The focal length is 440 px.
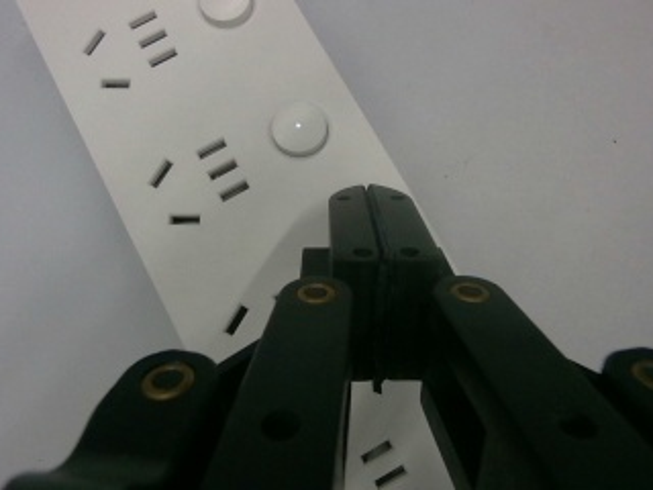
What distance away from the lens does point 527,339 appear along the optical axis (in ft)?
0.211

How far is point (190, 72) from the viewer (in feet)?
0.389

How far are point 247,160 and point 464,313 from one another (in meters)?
0.069

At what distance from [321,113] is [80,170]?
0.087 metres

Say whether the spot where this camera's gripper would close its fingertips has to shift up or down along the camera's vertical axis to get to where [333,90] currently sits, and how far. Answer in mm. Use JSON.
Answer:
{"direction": "up", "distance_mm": 36}

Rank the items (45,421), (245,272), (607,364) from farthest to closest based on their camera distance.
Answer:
(45,421)
(245,272)
(607,364)

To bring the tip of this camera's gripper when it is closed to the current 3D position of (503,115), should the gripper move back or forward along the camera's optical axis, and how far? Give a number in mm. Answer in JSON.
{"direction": "forward", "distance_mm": 40}

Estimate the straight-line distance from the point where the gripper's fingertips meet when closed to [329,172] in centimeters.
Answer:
1.6

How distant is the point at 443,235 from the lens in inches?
5.56

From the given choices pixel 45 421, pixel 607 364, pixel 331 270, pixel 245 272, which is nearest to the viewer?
pixel 607 364

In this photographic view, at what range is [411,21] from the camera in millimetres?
154

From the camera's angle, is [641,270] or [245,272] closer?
[245,272]

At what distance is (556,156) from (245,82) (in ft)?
0.334

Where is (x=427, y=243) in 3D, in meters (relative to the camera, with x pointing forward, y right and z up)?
(0.084, 0.019, 0.000)

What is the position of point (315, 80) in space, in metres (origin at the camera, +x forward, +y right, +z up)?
(0.118, -0.003, 0.044)

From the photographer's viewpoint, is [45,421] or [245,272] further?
[45,421]

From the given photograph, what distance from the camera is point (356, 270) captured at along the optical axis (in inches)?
3.18

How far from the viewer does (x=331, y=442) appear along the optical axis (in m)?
0.049

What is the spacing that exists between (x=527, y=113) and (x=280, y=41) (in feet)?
0.280

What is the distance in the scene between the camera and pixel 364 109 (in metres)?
0.149

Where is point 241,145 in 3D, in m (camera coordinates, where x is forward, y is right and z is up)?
(0.115, -0.022, 0.026)

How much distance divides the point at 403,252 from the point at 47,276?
0.391ft

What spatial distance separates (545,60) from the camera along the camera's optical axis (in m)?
0.150

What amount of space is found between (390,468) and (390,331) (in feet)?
0.131

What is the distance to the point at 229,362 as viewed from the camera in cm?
7.2

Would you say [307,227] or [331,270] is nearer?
[331,270]

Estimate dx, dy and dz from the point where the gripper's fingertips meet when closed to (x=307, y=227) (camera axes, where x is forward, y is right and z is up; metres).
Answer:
(0.004, -0.012, 0.000)
